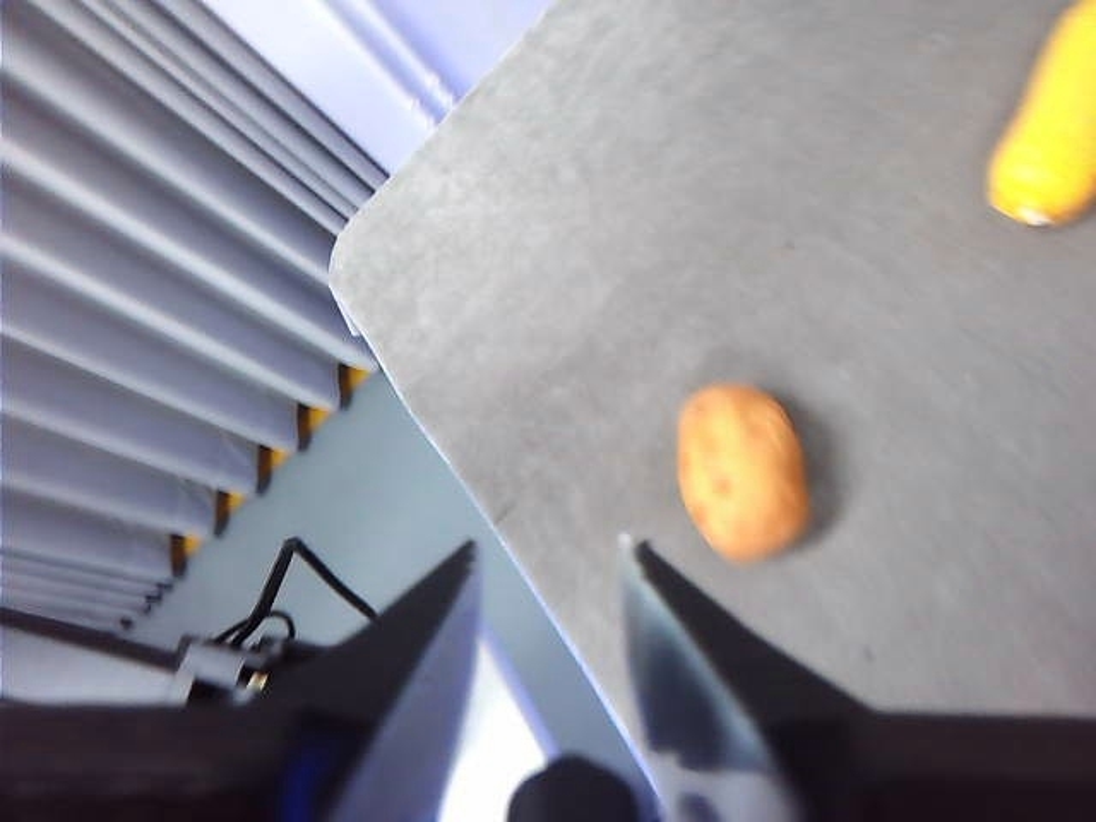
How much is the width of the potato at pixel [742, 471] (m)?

0.06 m

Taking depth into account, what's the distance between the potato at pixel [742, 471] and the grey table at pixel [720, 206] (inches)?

8 in

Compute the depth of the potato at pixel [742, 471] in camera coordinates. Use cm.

37 cm

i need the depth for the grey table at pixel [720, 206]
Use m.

0.50 m

